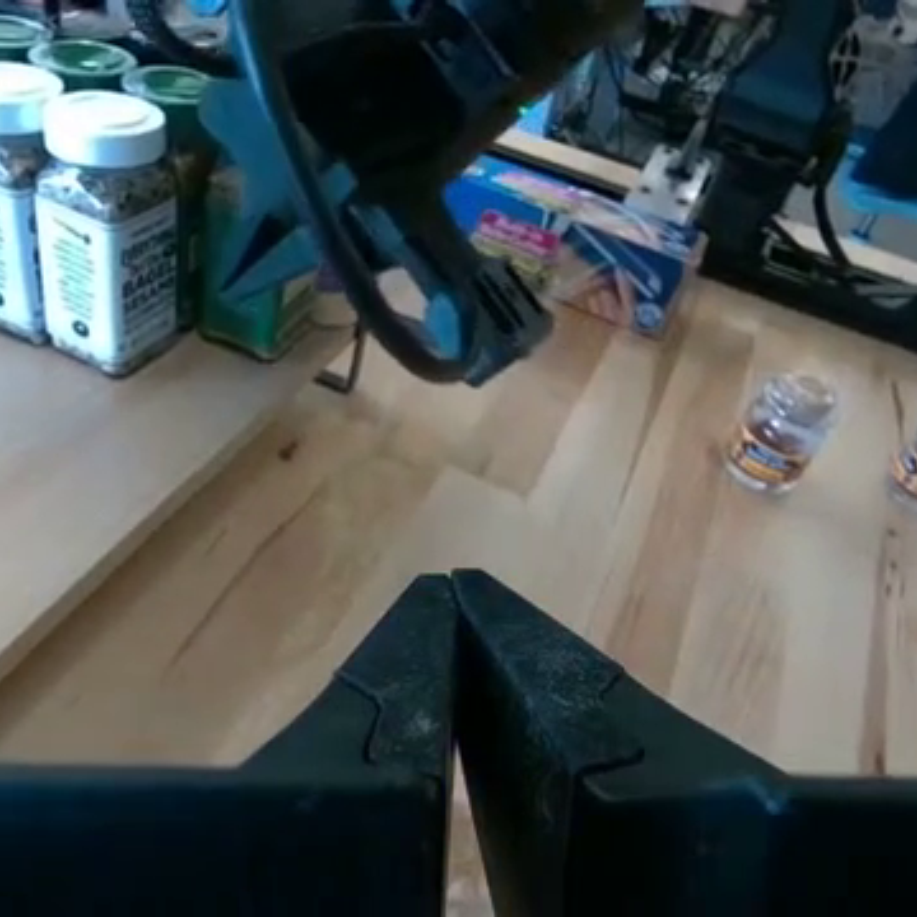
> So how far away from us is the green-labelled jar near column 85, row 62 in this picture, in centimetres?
Approximately 34 centimetres.
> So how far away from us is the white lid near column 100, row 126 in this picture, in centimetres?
Approximately 30 centimetres.
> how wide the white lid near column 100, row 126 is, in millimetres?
It's about 42 millimetres across.
